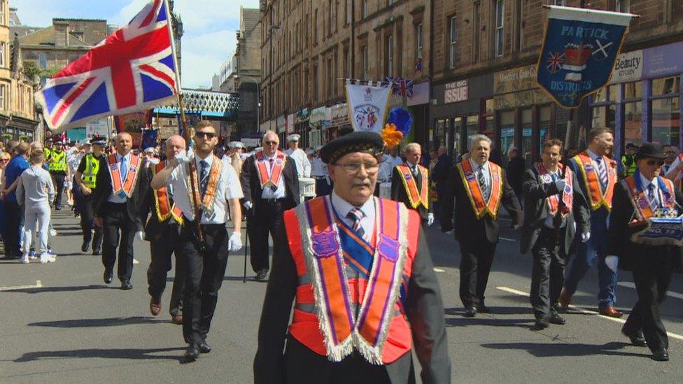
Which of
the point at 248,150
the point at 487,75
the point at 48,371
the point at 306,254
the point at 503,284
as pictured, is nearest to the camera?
the point at 306,254

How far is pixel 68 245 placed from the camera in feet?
52.9

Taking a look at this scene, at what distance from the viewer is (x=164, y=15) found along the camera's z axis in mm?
7750

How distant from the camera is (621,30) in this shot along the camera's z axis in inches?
543

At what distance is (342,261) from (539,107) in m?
23.4

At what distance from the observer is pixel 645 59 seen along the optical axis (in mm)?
20859

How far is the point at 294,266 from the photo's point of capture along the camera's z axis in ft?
11.1

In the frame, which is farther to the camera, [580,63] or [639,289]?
[580,63]

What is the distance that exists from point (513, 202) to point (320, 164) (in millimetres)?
16248

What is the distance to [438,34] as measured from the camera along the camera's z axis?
3288 cm

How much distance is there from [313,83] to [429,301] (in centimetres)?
5121

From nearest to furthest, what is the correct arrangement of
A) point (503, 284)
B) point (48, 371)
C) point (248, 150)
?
point (48, 371)
point (503, 284)
point (248, 150)

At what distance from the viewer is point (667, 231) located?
23.0ft

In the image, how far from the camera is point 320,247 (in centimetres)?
335

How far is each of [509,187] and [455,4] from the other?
2324 cm

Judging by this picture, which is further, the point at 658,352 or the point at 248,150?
the point at 248,150

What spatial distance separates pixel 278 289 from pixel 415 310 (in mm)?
544

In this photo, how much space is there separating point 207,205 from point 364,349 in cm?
419

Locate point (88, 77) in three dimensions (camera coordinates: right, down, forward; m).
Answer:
(-2.17, -0.98, 7.45)

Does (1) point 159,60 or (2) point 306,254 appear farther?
(1) point 159,60

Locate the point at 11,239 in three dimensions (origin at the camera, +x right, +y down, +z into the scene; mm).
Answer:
(-5606, 808, 14742)

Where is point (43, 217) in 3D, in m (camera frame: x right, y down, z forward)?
(-4.74, 0.41, 13.79)

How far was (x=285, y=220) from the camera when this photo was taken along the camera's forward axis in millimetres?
3475
